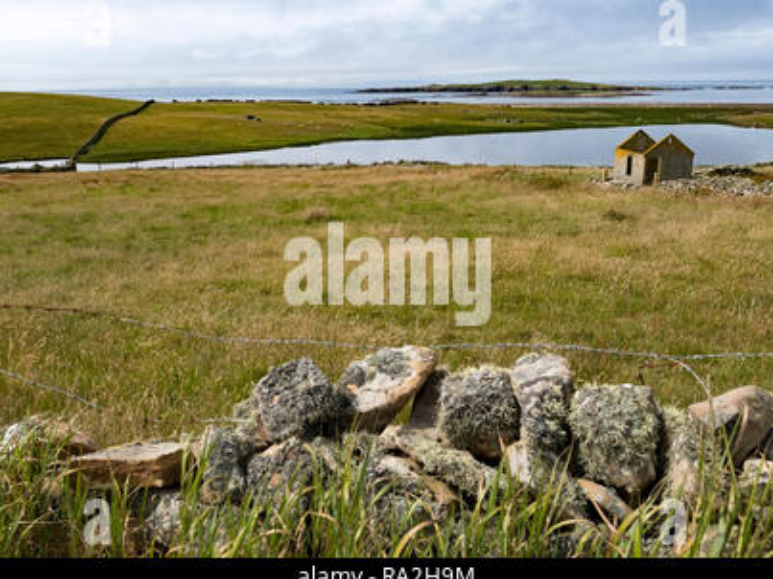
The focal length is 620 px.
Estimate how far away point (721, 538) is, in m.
3.268
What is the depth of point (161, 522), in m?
3.867
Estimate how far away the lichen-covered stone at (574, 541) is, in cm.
361.9
